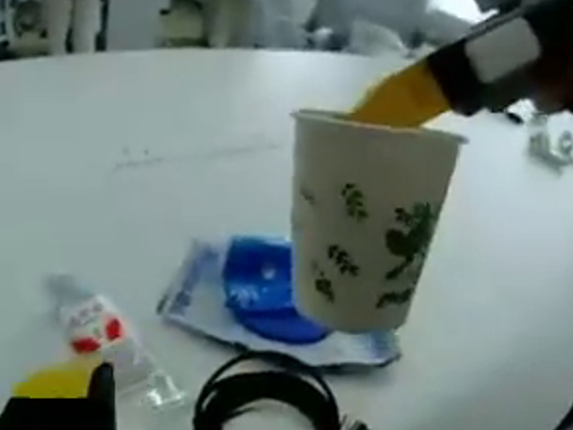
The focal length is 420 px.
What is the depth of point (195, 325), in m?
0.337
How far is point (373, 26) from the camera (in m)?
2.257
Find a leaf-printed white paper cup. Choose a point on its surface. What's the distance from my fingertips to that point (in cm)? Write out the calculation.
Where the fingertips would meet: at (332, 351), depth: about 12.4 cm
Leaf-printed white paper cup: at (369, 218), depth: about 14.6 cm
Ahead = object depth - fingertip depth = 14.6 - 12.4 = 2.2 cm
Right of the fingertips: about 1.3 cm
Down from the fingertips: about -4.0 cm
Straight-line distance = sqrt(ahead^2 + right^2 + down^2) = sqrt(2.2^2 + 1.3^2 + (-4.0)^2) = 4.7 cm
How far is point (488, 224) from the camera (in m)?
0.634
